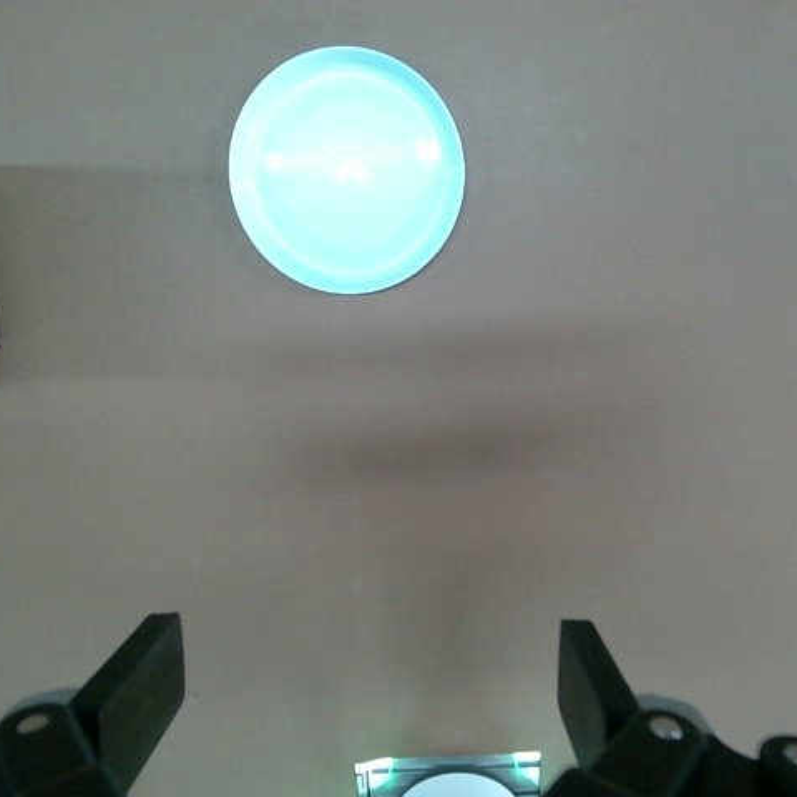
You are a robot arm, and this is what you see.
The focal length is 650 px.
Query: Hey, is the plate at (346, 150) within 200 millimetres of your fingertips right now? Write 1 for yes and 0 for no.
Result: 0
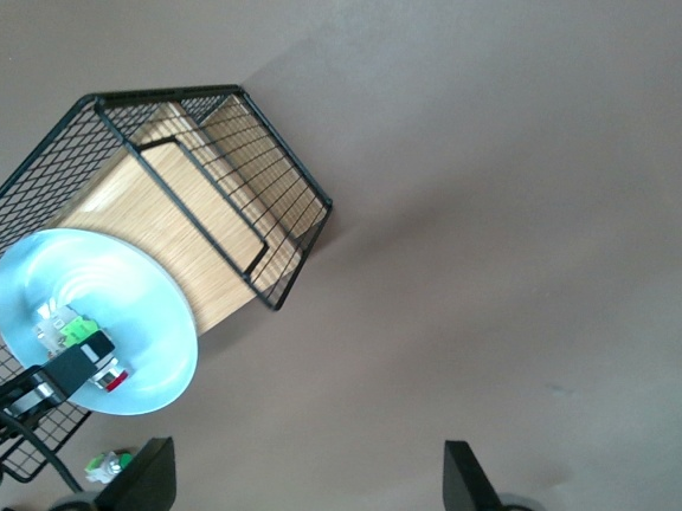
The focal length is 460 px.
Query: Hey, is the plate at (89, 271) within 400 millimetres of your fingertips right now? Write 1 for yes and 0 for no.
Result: 1
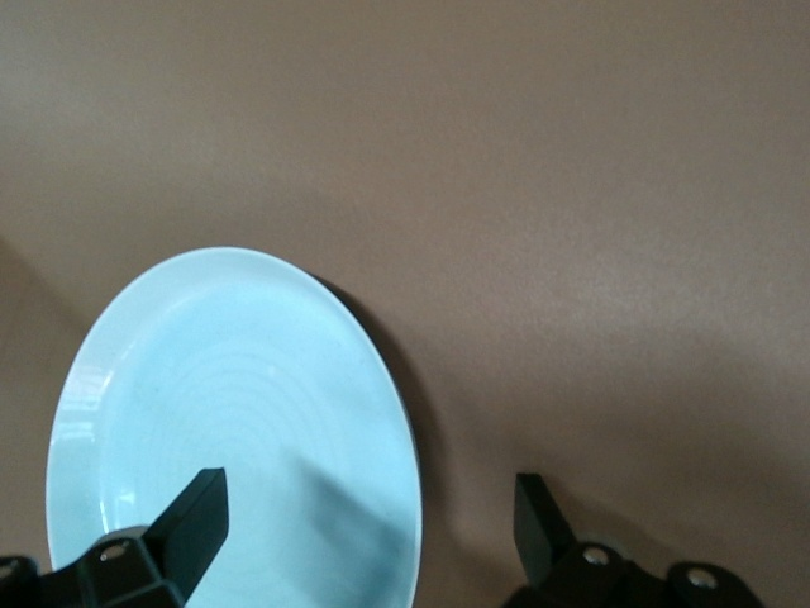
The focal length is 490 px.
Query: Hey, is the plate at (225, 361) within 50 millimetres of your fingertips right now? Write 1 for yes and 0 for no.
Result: 0
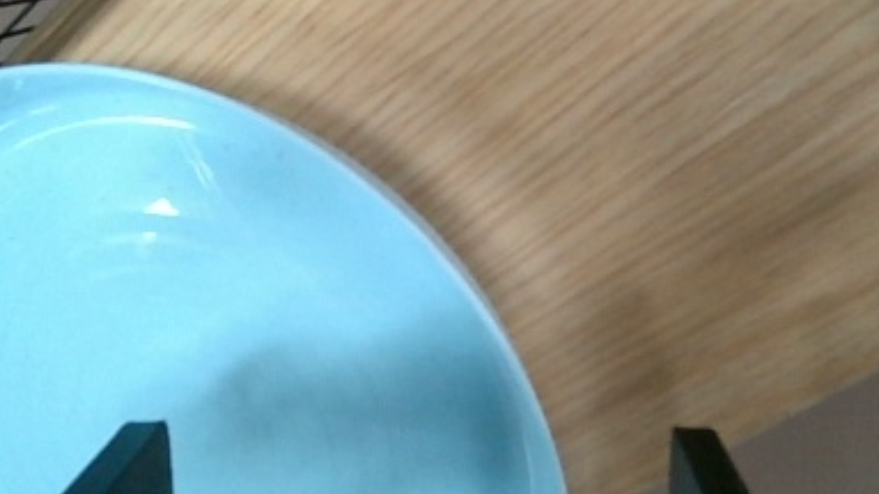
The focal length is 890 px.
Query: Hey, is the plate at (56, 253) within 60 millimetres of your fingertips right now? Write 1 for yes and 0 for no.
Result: 0
